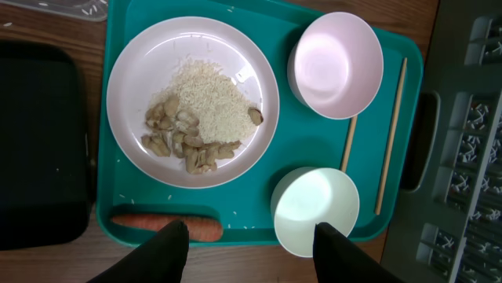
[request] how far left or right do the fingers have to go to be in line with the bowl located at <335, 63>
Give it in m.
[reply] right 0.111 m
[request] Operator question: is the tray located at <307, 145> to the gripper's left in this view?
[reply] no
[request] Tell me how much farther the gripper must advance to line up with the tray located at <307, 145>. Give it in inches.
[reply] around 9.5 in
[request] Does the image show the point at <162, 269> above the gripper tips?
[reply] no
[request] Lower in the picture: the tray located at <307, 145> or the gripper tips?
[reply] the gripper tips
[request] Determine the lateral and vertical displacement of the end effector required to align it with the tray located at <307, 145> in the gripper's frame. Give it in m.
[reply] right 0.077 m, then down 0.084 m
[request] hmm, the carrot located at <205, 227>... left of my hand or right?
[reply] left
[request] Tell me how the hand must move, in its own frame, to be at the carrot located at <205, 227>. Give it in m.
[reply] left 0.055 m, then down 0.153 m, then forward 0.157 m
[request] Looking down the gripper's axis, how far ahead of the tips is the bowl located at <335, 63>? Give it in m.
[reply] around 0.277 m
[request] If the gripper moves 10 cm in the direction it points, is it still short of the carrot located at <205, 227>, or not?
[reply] yes
